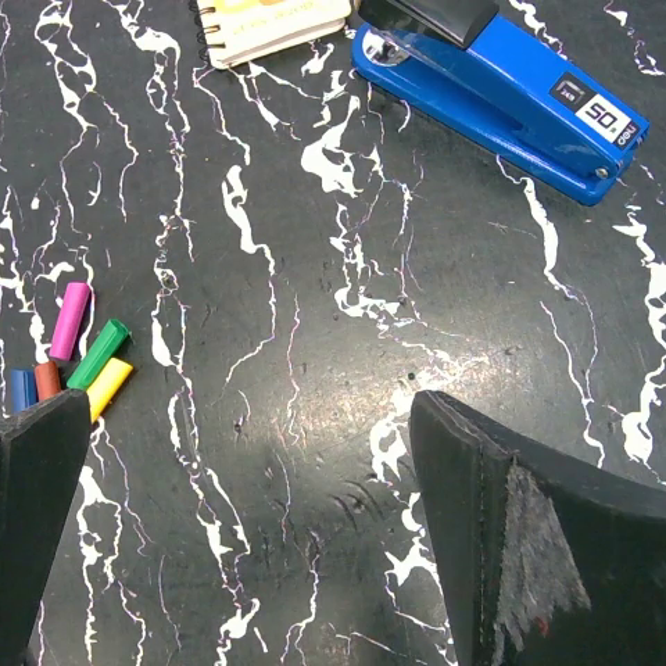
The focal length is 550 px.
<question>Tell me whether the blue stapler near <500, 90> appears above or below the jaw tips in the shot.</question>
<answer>In the shot, the blue stapler near <500, 90> is above the jaw tips.</answer>
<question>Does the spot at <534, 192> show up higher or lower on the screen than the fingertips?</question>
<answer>The spot at <534, 192> is higher in the photo.</answer>
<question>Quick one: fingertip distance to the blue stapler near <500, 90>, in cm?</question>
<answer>My estimate: 18.6 cm.</answer>
